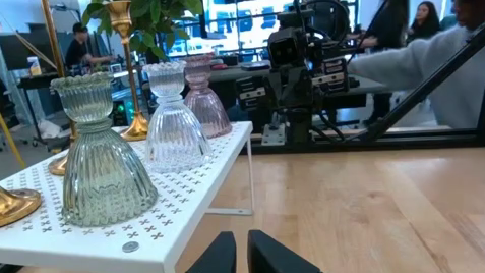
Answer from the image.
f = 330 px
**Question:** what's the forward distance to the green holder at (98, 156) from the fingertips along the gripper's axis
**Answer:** About 0.112 m.

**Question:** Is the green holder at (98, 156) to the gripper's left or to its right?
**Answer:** The answer is left.

